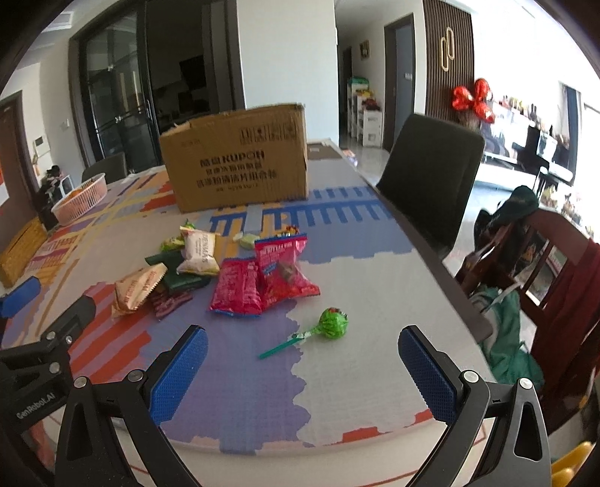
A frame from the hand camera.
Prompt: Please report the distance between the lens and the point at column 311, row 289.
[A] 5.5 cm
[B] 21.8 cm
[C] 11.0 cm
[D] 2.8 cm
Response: [B]

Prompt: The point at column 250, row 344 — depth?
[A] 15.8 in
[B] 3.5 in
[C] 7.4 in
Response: [C]

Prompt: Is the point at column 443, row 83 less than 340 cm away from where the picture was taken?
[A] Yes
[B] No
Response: [A]

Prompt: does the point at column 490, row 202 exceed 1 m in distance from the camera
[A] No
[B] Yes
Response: [B]

